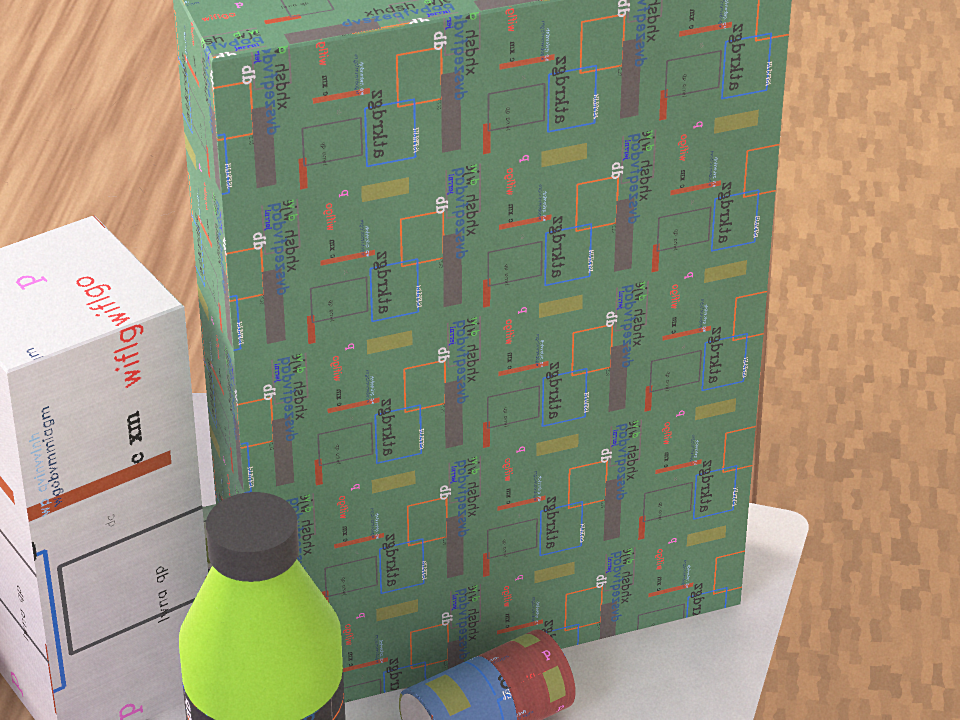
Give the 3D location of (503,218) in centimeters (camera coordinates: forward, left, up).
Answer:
(88.1, -0.8, 5.0)

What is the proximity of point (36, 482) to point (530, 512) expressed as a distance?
0.635ft

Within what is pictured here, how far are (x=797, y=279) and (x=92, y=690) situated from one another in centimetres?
176.0

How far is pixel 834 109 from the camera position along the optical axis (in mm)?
2909

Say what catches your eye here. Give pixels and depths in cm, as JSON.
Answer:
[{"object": "bottle", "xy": [259, 623], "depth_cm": 83.1}]

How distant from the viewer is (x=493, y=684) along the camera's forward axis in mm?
961

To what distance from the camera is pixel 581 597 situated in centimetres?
100.6

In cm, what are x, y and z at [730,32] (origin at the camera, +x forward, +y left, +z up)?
(86.7, -8.6, 11.3)

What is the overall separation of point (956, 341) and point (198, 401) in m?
1.585

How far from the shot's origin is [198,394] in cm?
109.7

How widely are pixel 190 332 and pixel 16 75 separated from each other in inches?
10.30

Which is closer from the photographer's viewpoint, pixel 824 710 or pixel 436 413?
pixel 436 413

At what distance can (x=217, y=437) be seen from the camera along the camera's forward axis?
37.29 inches

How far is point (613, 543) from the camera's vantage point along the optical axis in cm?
99.4

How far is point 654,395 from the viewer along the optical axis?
0.955 m

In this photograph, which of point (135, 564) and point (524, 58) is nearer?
point (524, 58)

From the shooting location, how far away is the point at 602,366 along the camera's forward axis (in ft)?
3.075

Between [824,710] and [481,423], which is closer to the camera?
[481,423]
